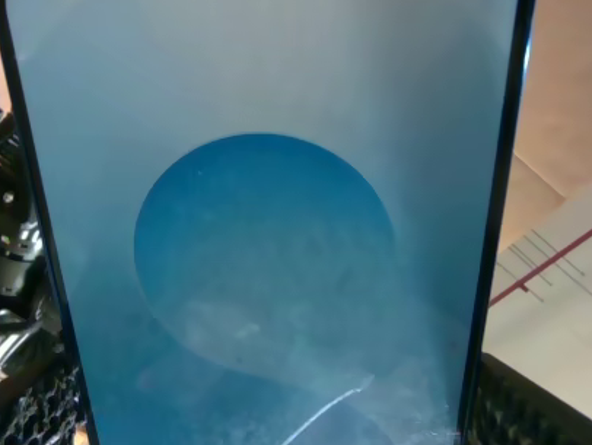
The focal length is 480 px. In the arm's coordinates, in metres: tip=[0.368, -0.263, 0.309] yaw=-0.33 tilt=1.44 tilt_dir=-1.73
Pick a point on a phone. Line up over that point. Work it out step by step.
Phone: pixel (263, 237)
Spot straight below the gripper: (268, 375)
Gap right in the picture ≈ 0.024 m
Gap up in the picture ≈ 0.006 m
Picture right, in the arm's axes = (cos(yaw), sin(yaw)) = (cos(-0.33), sin(-0.33)) = (0.946, -0.324)
Picture up, in the arm's axes = (-sin(yaw), cos(yaw)) = (0.324, 0.946)
Move = gap right × picture right + gap up × picture up = 0.024 × (0.946, -0.324) + 0.006 × (0.324, 0.946) = (0.025, -0.002) m
New position = tip + move = (0.368, -0.263) + (0.025, -0.002) = (0.393, -0.265) m
Length of the move = √(0.025² + (-0.002)²) = 0.025 m
Lined up before the move (within 0.02 m)? 0.025 ≥ 0.02, so no
